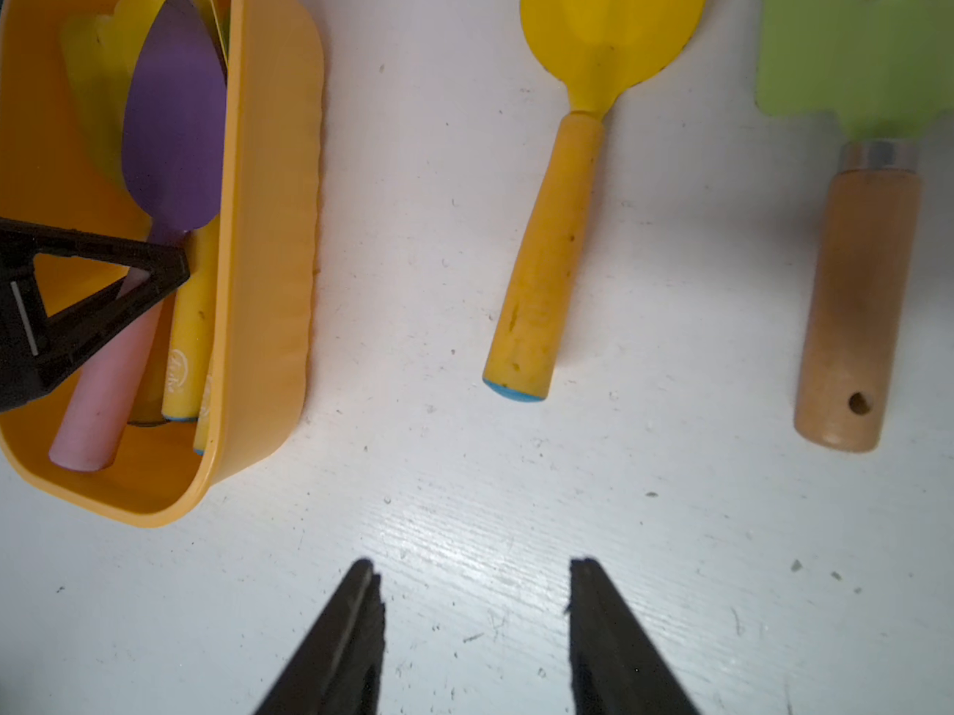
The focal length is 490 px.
Asked which side of the purple shovel the bright green blade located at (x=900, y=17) is on, which answer would be the truth, left or right?
Answer: right
Suppose one were moved onto the camera's line of sight to the other, both keeping their distances. Which of the wooden handle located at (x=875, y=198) or the purple shovel would do the blocking?
Answer: the wooden handle
From the camera's view, which side of the purple shovel should you push, left or right, to slide it toward the wooden handle?
Answer: left
Turning the photo upside down by spinning it 180 degrees, on which side would the wooden handle appear, left or right?
Answer: left
Of the two upright gridlines in a rule-of-thirds overlay, which one, left or right, is closer to the bright green blade?
Answer: right
When a scanner sweeps this picture from top to bottom, does it reach the wooden handle later than the bright green blade?
Answer: yes
